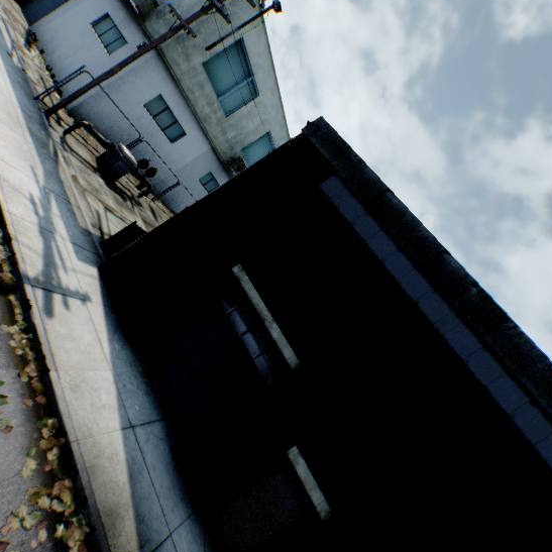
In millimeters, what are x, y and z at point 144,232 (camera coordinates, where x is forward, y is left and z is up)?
(10158, 4173, 1388)

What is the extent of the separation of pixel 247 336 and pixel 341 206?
3720 millimetres

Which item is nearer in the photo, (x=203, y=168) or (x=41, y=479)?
(x=41, y=479)

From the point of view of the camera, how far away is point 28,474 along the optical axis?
13.7ft

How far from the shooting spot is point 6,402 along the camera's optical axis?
14.6ft

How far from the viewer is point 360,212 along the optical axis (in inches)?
238

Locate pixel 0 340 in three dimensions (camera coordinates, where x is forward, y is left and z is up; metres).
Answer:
(4.91, 4.21, -0.98)

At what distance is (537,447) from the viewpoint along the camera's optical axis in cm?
458

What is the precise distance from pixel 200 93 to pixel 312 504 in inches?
700

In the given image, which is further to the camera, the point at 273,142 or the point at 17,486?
the point at 273,142

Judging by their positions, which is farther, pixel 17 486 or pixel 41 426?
pixel 41 426

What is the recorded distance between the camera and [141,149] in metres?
17.5

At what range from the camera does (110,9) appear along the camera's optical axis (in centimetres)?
1553

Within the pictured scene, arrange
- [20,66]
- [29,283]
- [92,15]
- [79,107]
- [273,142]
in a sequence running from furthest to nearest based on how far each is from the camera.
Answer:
1. [273,142]
2. [92,15]
3. [79,107]
4. [20,66]
5. [29,283]

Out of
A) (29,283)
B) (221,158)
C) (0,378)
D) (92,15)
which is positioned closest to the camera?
(0,378)

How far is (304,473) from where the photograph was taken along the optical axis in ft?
20.4

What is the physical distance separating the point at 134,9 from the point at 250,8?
5.60m

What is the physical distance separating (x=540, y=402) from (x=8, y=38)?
20782mm

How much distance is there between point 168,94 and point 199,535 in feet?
56.9

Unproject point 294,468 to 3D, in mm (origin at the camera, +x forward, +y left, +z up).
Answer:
(6512, -352, -3809)

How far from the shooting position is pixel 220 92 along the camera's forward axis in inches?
679

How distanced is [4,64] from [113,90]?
4141 millimetres

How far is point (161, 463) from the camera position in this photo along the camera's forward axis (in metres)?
6.36
